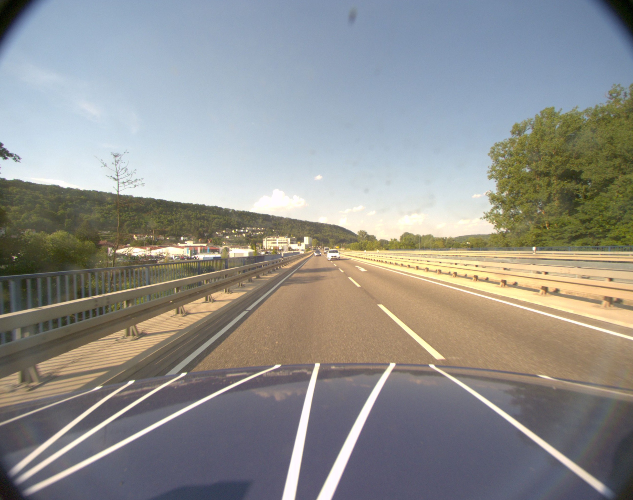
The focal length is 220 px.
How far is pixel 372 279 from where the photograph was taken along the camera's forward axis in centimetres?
1111

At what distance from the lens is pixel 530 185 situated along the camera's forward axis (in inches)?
1920

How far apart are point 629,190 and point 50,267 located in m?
67.3

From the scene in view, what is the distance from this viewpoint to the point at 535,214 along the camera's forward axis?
49755 millimetres

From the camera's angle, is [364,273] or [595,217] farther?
[595,217]

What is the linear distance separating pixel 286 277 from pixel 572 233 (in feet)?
169

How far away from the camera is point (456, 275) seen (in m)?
10.1

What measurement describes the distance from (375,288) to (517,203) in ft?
208

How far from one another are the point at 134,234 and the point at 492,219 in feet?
254

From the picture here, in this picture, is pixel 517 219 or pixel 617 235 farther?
pixel 517 219

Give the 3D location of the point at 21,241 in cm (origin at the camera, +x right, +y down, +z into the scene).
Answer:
(-1496, -55, 1124)

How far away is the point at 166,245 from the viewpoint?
17505 mm

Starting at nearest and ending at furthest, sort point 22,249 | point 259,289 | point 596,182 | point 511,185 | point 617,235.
point 259,289, point 22,249, point 617,235, point 596,182, point 511,185

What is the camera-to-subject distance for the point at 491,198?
193ft

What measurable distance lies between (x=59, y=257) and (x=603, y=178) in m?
72.9

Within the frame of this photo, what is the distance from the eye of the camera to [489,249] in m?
23.8

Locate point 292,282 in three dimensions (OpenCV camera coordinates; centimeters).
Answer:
(-134, 157, 1172)

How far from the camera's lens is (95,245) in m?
32.9

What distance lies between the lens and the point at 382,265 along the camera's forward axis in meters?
18.8

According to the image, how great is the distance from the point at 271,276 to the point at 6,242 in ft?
42.8

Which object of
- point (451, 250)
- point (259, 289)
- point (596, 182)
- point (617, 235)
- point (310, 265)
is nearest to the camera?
point (259, 289)

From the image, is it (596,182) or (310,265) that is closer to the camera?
(310,265)

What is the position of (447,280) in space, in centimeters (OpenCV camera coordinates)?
(552, 120, 946)
